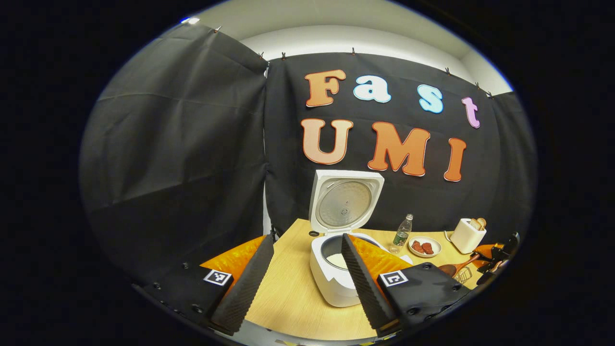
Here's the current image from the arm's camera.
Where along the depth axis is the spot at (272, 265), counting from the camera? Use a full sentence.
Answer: The camera is separated from the spot at (272, 265) by 480 millimeters.
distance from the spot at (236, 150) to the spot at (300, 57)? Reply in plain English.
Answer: Straight-line distance, the spot at (236, 150) to the spot at (300, 57): 910 millimeters.
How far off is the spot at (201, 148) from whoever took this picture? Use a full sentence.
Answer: The range from the camera to the spot at (201, 148) is 567 millimeters.
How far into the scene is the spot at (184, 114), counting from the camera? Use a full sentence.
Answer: The camera's distance to the spot at (184, 114) comes out to 444 millimeters.
